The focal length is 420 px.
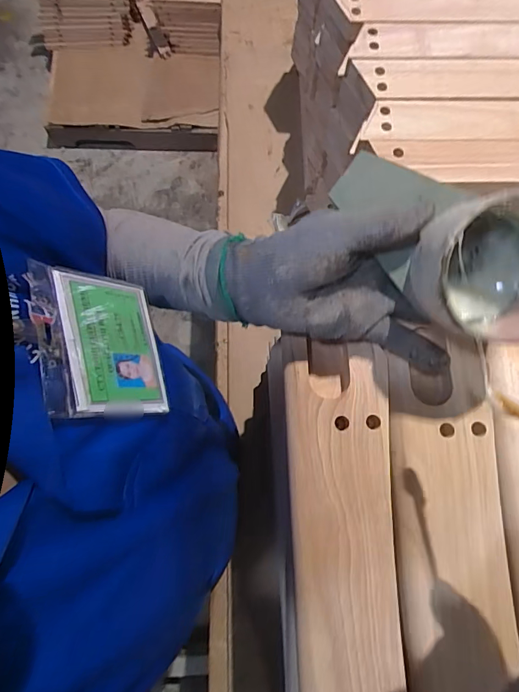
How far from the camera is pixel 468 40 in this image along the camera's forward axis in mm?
409

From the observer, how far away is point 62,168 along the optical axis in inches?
13.78

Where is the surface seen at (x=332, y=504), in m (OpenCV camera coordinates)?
(0.049, 0.107, 0.280)

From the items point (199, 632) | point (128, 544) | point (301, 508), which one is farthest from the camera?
point (199, 632)

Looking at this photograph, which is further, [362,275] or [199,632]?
[199,632]

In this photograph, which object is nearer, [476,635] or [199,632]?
[476,635]

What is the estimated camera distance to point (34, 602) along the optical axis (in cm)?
20.1

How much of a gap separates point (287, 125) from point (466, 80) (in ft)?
1.217

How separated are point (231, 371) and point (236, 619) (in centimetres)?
32.4

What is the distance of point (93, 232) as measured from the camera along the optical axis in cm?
34.4

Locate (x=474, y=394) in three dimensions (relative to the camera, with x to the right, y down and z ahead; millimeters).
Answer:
(154, 35, 299)

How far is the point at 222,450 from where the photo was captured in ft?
1.322

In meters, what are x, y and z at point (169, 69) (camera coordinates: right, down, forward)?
(-0.350, -1.069, 1.613)

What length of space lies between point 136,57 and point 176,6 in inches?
10.48

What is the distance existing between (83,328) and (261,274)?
0.380 feet

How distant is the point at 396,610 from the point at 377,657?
2.9cm

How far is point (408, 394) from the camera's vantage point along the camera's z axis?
30.0 centimetres

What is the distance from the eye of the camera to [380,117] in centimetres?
38.7

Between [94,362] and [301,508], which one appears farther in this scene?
[301,508]

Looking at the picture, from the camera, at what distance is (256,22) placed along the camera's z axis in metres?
0.757

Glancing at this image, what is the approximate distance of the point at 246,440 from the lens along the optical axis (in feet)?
1.892

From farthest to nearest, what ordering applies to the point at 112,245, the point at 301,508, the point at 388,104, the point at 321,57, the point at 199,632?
1. the point at 199,632
2. the point at 321,57
3. the point at 388,104
4. the point at 112,245
5. the point at 301,508

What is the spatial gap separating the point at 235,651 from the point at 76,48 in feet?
6.422
